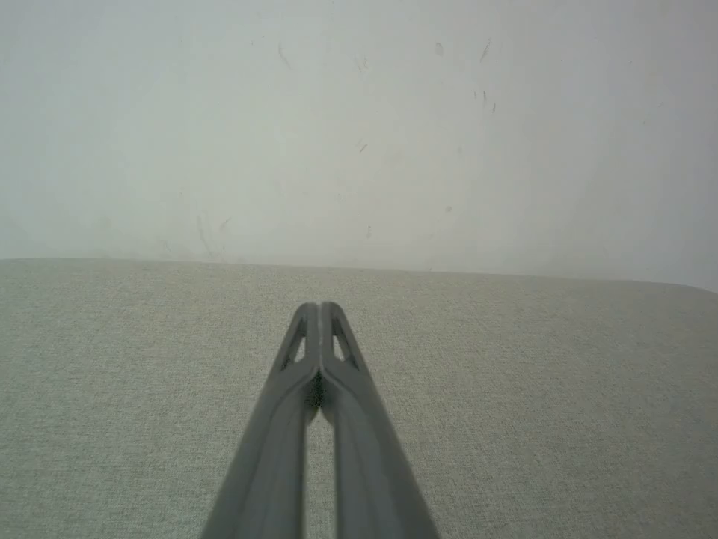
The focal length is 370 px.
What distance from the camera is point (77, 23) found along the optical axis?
0.377 metres

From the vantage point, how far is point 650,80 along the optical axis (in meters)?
0.483

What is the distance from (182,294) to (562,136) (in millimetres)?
513

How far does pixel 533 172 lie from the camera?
0.527 m

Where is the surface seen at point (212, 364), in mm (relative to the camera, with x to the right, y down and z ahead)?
(-109, 70, 269)

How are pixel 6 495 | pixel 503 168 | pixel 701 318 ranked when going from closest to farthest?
pixel 6 495, pixel 701 318, pixel 503 168

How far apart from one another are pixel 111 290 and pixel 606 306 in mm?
497

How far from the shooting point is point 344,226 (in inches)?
21.14

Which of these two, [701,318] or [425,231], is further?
[425,231]

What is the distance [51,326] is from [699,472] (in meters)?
0.479

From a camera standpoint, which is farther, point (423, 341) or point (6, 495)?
point (423, 341)

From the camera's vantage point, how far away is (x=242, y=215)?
510 millimetres

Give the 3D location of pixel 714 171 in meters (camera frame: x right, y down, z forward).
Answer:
(0.526, -0.146, 0.558)

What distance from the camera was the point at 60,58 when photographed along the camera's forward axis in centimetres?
39.1

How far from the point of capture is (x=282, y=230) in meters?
0.531

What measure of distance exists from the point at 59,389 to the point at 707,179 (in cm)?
82.4

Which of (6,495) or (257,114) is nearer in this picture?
(6,495)

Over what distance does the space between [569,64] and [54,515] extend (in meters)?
0.630

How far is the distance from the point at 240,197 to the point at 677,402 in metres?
0.492

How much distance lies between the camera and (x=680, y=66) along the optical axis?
478mm

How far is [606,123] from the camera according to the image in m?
0.504

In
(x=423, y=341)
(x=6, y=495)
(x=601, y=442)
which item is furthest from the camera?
(x=423, y=341)

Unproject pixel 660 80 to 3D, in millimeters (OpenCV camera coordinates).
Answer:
(392, -245, 484)
